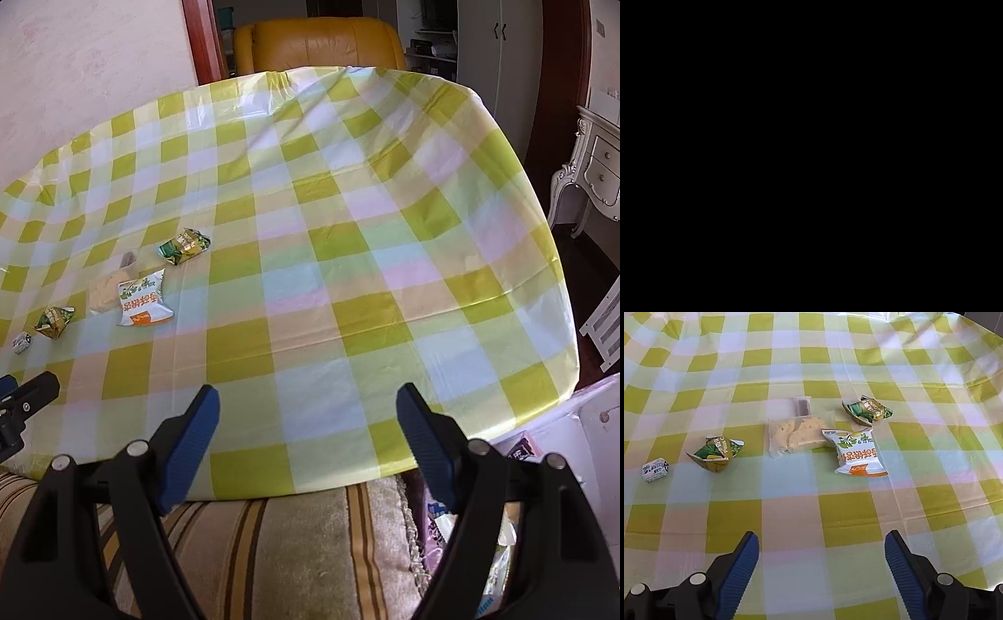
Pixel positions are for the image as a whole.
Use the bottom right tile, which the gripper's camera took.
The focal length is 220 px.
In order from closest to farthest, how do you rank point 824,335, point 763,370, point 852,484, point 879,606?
point 879,606 → point 852,484 → point 763,370 → point 824,335

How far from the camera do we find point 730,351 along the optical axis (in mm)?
394

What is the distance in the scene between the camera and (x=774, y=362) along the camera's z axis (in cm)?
38.6

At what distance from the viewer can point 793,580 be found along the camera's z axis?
17.1 centimetres

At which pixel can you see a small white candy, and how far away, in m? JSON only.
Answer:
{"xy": [654, 469], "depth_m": 0.217}

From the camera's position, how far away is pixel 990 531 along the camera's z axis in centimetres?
20.1

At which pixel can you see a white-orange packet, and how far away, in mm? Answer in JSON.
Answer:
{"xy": [857, 452], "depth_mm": 230}

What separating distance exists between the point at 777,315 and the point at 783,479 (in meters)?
0.40

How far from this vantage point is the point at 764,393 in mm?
332

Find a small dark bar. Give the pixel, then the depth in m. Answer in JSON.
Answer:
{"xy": [802, 405], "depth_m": 0.296}

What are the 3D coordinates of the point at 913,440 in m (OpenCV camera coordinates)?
(0.137, -0.036, 0.284)

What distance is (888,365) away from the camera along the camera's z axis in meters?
0.40

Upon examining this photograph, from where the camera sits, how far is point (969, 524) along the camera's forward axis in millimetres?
207

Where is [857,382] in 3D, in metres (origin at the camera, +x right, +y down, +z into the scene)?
(0.076, -0.146, 0.366)

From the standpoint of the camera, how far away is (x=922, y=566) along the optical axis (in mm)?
77

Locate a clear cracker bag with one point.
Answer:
(798,435)

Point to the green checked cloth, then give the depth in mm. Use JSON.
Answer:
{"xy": [821, 521], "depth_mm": 207}

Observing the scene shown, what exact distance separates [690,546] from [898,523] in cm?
20.7

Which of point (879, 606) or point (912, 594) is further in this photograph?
point (879, 606)

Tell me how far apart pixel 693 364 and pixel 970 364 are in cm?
58.6

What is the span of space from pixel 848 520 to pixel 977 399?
379 millimetres

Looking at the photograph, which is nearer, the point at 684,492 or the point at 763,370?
the point at 684,492
